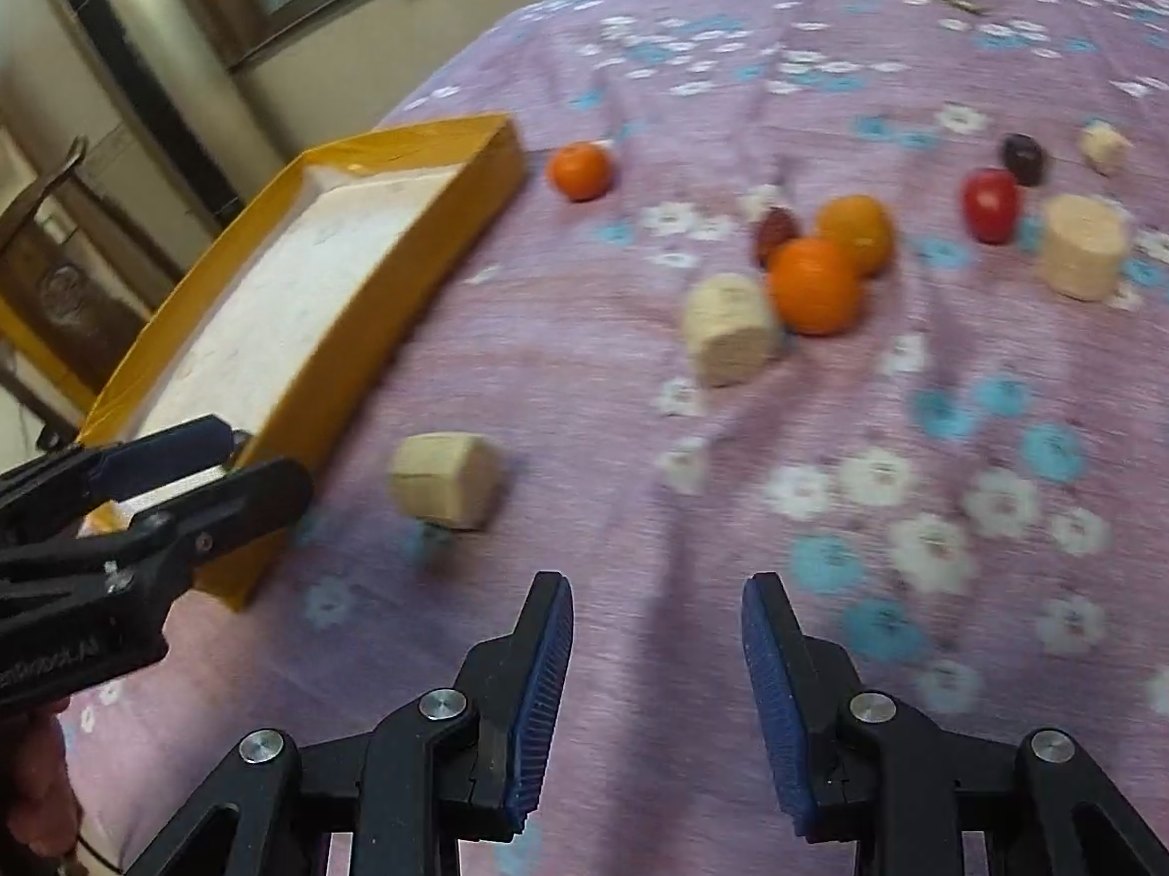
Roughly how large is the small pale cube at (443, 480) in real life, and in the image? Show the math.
True size ~ 3.2 cm
Edges: (433, 524), (456, 432)
Size in pixels = sqrt((456 - 433)**2 + (524 - 432)**2) = 95 px
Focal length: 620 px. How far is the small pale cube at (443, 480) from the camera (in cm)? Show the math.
Depth = focal length * true size / size in pixels = 620 * 3.2 / 95 = 20.9 cm
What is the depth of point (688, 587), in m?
0.177
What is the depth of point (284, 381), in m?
0.303
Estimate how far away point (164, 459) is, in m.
0.166
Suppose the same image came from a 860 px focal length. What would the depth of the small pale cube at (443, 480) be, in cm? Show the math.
Depth = focal length * true size / size in pixels = 860 * 3.2 / 95 = 29.0 cm
